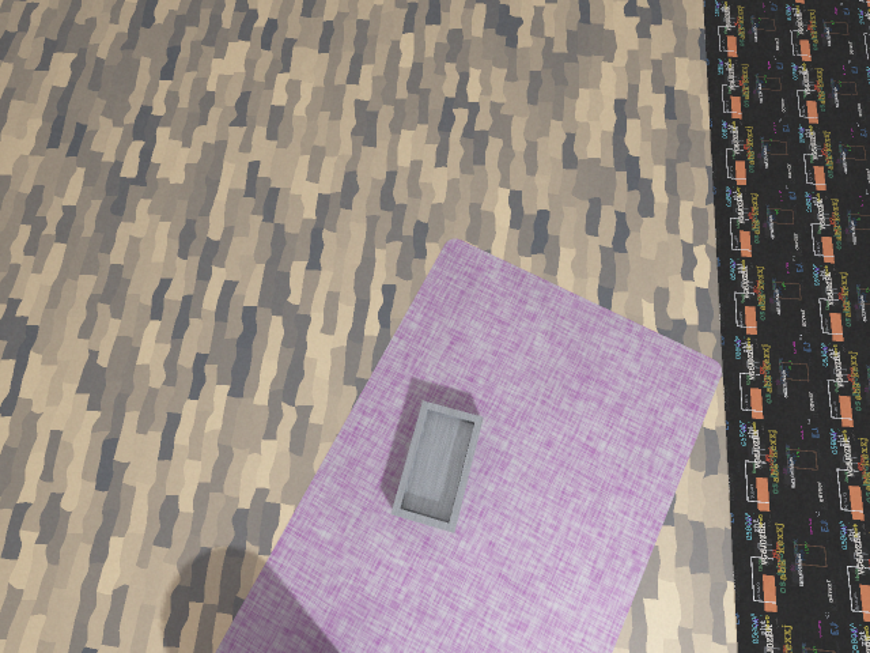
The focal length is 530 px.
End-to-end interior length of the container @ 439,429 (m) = 0.08
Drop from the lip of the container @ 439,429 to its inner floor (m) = 0.02
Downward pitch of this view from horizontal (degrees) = 74
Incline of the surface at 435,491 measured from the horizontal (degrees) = 0
